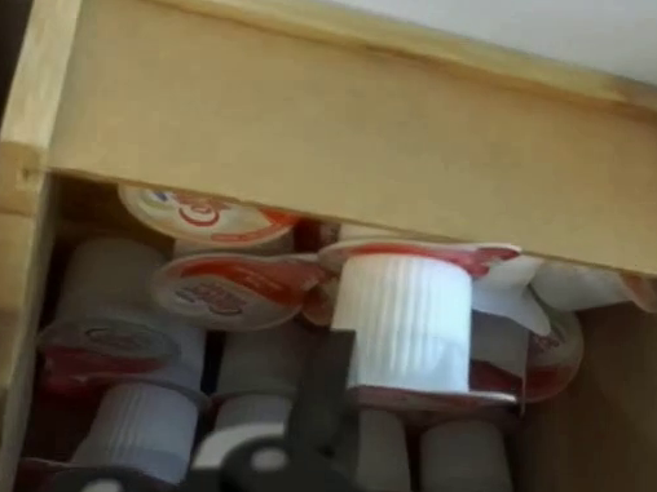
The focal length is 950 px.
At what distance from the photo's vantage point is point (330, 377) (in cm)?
13.9

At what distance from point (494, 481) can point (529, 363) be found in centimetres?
4.8

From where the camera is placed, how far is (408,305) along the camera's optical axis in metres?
0.191

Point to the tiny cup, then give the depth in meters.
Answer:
(405, 323), 0.190 meters

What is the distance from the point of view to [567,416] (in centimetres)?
27.3

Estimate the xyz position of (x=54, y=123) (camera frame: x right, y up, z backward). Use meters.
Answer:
(-0.046, 0.021, -0.168)

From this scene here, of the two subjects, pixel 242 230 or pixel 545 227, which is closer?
pixel 545 227

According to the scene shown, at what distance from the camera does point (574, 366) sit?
26.6 centimetres

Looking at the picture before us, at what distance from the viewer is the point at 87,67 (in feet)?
0.577

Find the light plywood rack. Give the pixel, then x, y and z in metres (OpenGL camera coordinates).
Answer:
(415, 118), at (0.018, 0.026, -0.192)

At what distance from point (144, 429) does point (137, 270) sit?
48mm

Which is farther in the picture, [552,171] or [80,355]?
[80,355]

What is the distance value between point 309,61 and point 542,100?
53 mm

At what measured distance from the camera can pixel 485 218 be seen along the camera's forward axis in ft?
0.601

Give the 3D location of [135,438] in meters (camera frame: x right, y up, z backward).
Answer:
(-0.052, -0.053, -0.268)

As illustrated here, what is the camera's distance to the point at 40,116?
0.536ft

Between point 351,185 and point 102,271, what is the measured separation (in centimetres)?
9.7

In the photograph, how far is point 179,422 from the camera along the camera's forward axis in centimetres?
27.5

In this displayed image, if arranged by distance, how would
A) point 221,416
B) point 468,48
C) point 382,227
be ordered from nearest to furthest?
point 382,227
point 468,48
point 221,416
